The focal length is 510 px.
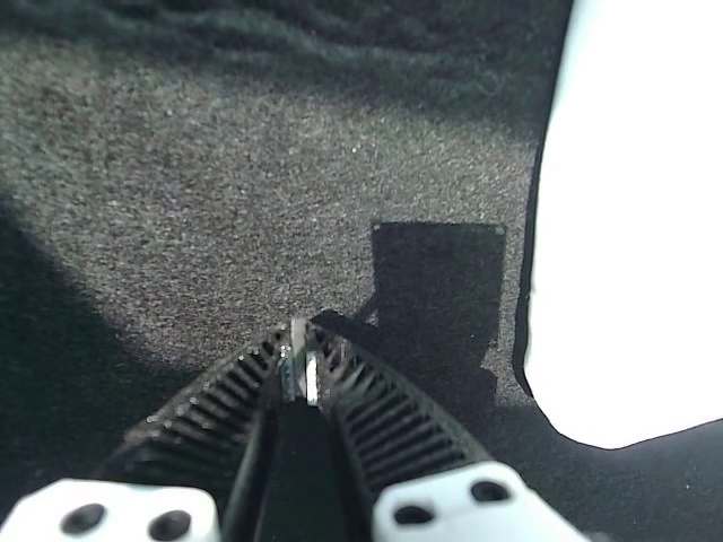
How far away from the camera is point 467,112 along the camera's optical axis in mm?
128

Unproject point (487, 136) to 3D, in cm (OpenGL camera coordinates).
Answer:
(3.5, 3.2, -13.1)

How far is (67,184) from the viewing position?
5.23 inches

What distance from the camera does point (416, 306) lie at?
6.01 inches

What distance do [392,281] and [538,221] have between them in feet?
0.142

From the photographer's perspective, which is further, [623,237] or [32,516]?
[623,237]

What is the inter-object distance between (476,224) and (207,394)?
0.274 feet

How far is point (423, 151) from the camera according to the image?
0.433ft

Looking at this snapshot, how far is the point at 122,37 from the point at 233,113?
2.9 cm

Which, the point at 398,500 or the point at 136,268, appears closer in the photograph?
the point at 398,500

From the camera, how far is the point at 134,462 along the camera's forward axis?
8.2 cm

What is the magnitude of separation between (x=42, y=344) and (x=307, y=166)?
0.322ft

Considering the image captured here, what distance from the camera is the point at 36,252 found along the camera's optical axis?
14.1cm

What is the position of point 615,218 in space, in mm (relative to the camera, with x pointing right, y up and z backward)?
(70, 12, -136)

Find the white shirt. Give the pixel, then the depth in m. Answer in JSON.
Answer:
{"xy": [634, 225], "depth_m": 0.136}

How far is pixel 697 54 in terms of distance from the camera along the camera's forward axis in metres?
0.117

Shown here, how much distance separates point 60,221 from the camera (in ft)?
0.450
